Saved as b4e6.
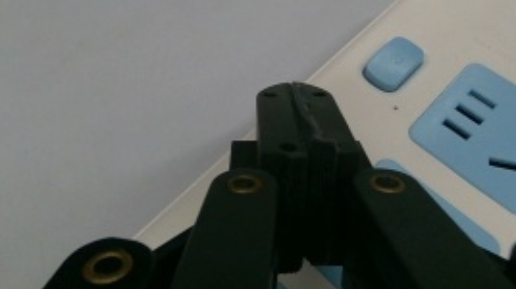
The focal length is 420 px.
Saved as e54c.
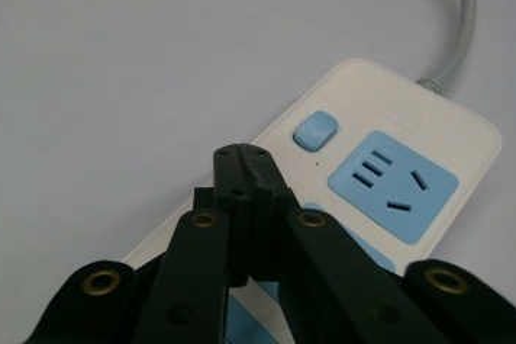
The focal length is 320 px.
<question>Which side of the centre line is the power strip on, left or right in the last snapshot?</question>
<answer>right</answer>
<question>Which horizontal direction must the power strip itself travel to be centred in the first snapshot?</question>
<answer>left</answer>
